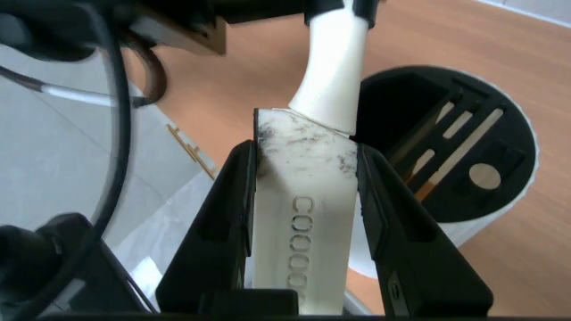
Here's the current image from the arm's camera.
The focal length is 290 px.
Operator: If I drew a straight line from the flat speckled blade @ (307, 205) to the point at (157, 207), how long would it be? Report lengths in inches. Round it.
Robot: 55 in.
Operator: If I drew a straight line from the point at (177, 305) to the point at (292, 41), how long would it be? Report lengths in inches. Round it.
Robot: 25 in.
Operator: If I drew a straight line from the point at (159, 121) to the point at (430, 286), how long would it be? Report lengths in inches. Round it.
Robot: 47 in.
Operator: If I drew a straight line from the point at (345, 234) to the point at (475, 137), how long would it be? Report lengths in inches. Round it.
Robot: 6 in.
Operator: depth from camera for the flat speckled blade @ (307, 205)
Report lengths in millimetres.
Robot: 123 mm.
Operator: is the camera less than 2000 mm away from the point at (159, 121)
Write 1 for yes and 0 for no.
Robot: 1
